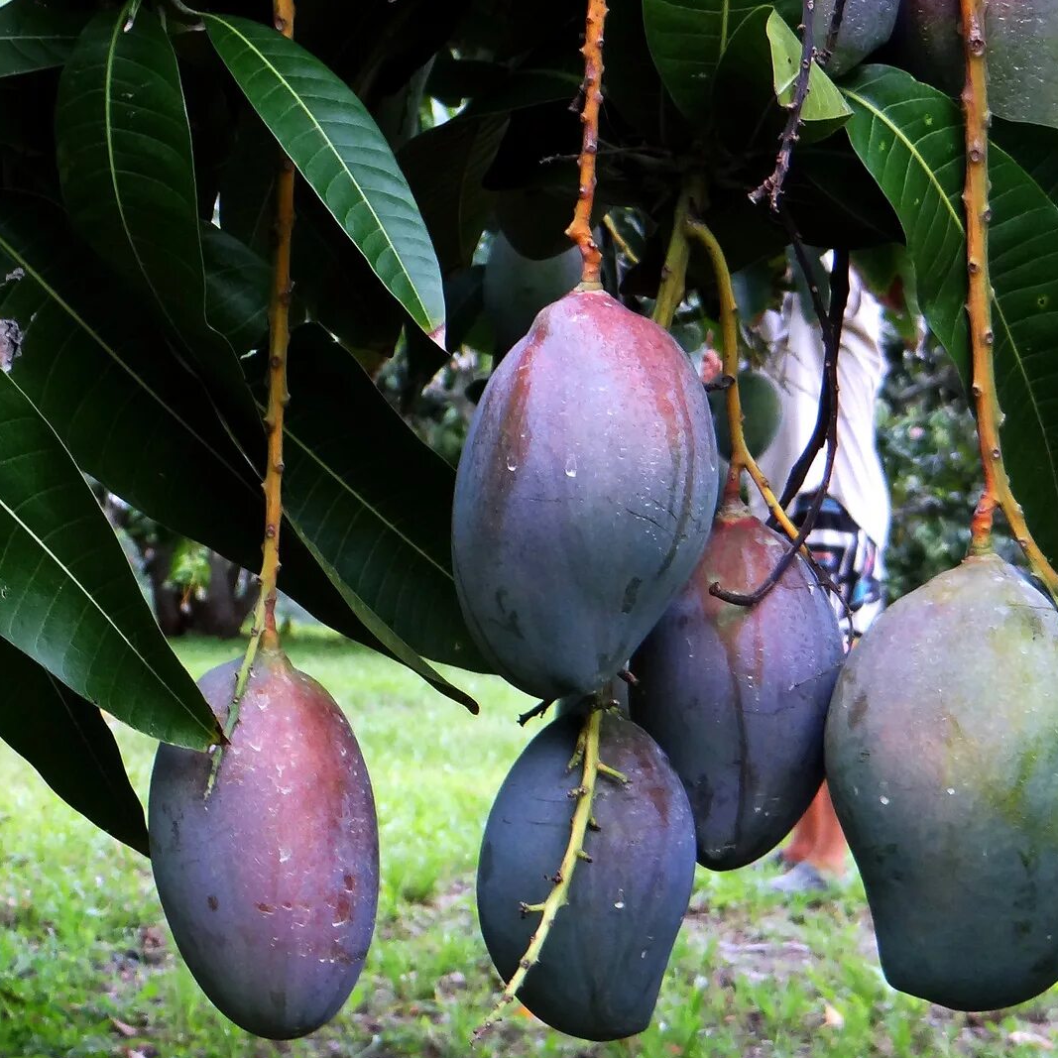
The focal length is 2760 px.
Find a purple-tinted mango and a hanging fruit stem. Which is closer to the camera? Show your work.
Purple-tinted mango: pixel (978, 787), depth ~ 75.2 cm
Hanging fruit stem: pixel (277, 297), depth ~ 84.1 cm
Comparison: 75.2 < 84.1
Closer to the camera: purple-tinted mango
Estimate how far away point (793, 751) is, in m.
0.822
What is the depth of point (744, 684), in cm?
81.7
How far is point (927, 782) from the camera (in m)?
0.760
